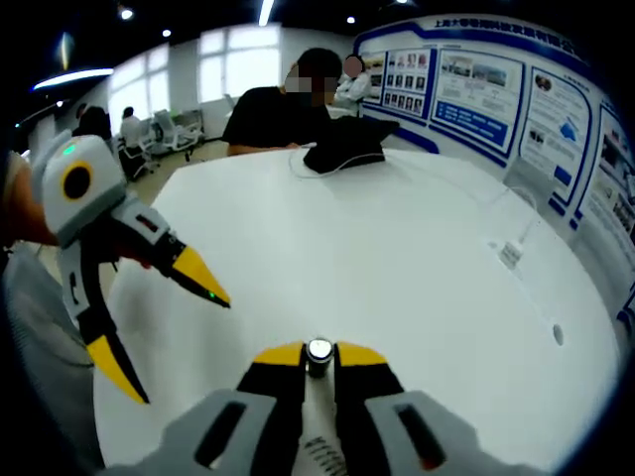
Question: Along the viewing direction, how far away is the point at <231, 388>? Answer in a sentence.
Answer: The point at <231, 388> lies at roughly 0.123 m from the camera.

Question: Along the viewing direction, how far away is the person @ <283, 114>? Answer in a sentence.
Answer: The person @ <283, 114> lies at roughly 0.794 m from the camera.

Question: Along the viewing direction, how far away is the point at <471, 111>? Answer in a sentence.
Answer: The point at <471, 111> lies at roughly 1.400 m from the camera.

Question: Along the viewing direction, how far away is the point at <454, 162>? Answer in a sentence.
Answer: The point at <454, 162> lies at roughly 0.664 m from the camera.

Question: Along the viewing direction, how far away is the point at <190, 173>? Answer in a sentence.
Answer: The point at <190, 173> lies at roughly 0.424 m from the camera.

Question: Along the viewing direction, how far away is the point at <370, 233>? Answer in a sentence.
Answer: The point at <370, 233> lies at roughly 0.275 m from the camera.

